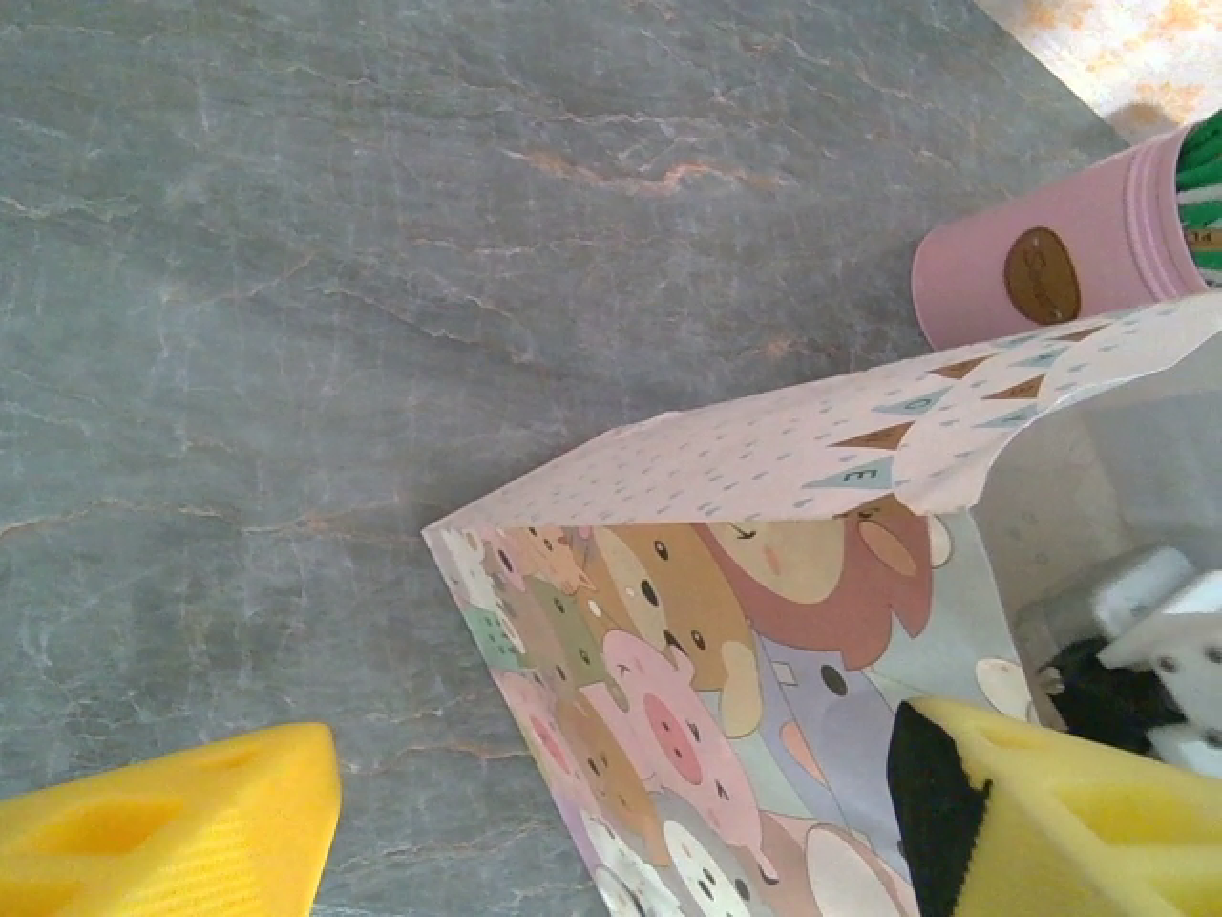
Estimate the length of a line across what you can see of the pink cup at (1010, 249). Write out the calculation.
Physical size ≈ 15.1 cm
Endpoints: (913, 271), (1176, 214)
Size in the image = √((1176 - 913)² + (271 - 214)²) = 269 px
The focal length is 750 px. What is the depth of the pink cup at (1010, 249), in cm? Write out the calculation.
Distance = focal length × physical size / size in the image = 750 × 15.1 / 269 = 42.1 cm
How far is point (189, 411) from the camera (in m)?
0.293
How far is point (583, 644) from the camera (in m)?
0.232
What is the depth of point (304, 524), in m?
0.309
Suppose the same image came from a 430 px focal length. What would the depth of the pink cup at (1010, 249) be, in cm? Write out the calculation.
Distance = focal length × physical size / size in the image = 430 × 15.1 / 269 = 24.1 cm
